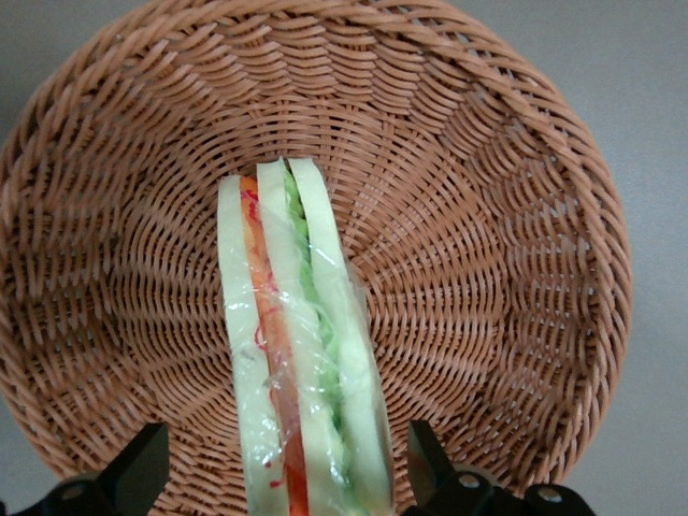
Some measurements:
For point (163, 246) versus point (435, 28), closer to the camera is point (435, 28).
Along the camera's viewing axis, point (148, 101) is 18.2 cm out.
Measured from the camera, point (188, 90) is 18.4 cm away.
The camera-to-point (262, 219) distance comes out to 16.6 cm.
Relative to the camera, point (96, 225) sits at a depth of 20.8 cm.
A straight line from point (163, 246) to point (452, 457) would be 19.7 cm long.
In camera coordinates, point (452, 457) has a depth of 23.6 cm.
